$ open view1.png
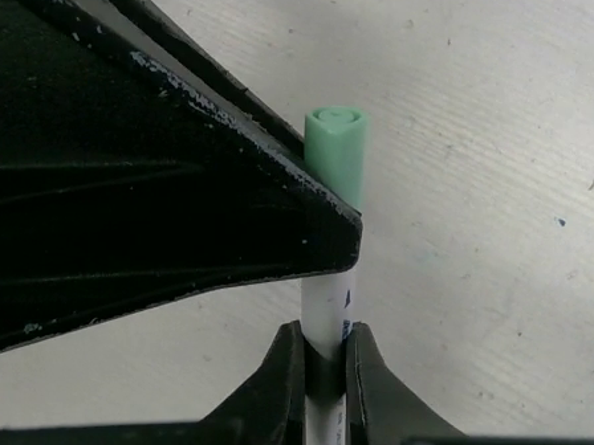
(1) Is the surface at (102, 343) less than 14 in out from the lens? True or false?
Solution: true
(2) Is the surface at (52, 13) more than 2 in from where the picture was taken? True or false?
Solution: true
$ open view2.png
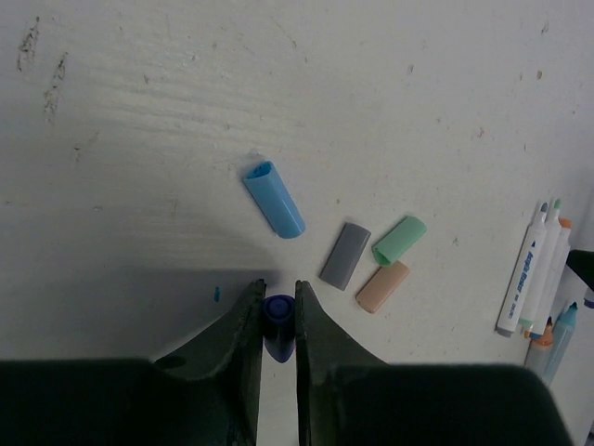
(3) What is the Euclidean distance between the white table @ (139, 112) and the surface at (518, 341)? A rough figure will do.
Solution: 14 in
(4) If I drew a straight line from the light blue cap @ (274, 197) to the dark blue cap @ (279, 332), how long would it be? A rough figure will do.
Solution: 2 in
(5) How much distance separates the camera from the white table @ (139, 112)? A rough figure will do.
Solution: 4 in
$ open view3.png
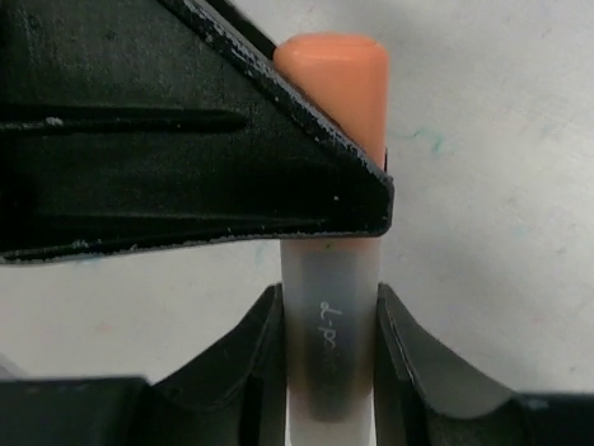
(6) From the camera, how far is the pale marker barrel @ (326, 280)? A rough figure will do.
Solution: 5 in
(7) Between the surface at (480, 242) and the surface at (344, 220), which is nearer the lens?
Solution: the surface at (344, 220)
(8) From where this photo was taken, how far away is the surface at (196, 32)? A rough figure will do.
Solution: 3 in
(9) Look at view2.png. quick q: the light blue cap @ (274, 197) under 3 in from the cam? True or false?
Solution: false
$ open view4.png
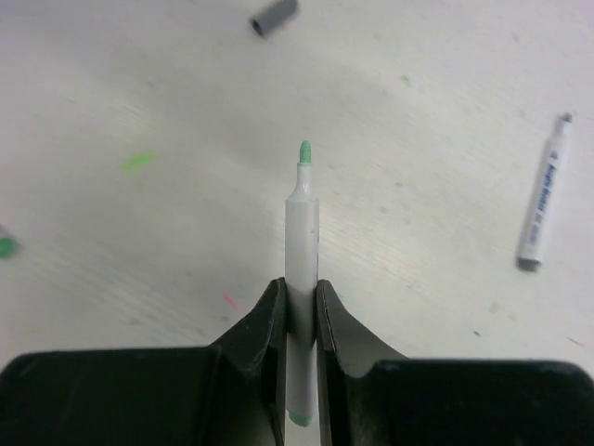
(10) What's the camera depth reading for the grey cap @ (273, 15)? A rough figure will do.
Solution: 9 in
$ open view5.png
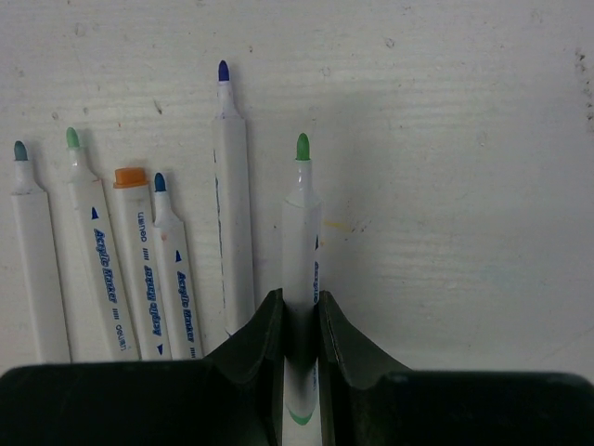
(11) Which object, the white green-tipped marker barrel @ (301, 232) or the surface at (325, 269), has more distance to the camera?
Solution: the surface at (325, 269)
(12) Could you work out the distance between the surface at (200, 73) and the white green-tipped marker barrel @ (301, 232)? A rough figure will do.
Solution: 3 in
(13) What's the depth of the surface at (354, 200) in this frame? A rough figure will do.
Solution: 6 in
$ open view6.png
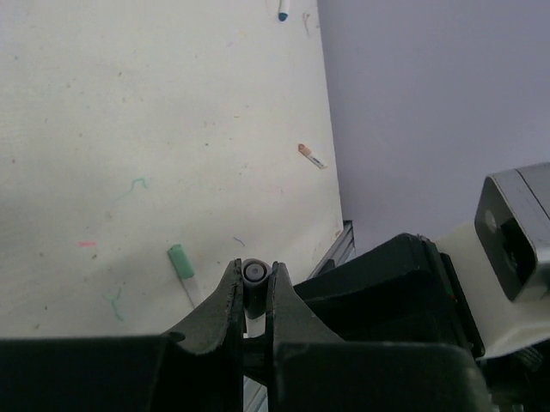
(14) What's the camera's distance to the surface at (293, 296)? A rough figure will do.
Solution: 4 in
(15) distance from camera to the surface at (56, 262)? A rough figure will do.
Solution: 8 in
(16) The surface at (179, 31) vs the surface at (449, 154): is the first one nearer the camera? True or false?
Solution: true
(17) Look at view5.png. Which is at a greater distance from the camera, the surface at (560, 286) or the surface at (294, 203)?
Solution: the surface at (560, 286)
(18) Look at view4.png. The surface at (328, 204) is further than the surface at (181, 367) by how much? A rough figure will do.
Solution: 7 in
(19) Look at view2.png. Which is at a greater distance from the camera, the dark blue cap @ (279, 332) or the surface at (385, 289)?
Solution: the surface at (385, 289)
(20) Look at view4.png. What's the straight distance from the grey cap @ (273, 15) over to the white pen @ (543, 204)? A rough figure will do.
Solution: 8 in
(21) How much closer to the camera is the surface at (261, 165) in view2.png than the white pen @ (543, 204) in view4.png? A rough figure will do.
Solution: 4 in
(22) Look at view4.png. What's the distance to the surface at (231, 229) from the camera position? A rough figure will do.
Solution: 9 in
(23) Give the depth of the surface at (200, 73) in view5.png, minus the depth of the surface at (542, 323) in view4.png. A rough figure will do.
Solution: -4 in
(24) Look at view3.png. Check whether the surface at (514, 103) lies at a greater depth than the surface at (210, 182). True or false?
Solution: true
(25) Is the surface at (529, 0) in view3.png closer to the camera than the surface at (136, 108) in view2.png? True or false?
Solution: false
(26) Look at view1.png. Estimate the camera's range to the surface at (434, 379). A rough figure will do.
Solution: 8 in
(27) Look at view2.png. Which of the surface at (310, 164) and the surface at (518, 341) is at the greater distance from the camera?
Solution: the surface at (518, 341)
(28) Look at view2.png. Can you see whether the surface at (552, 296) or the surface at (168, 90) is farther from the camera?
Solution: the surface at (552, 296)
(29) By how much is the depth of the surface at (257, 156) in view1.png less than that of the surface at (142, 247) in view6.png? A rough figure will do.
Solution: 7 in
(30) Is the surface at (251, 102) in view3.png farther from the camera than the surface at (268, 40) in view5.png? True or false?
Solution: false
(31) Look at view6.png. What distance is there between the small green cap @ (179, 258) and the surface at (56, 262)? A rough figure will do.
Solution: 4 in
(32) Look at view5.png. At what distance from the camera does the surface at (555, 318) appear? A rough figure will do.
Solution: 6 in
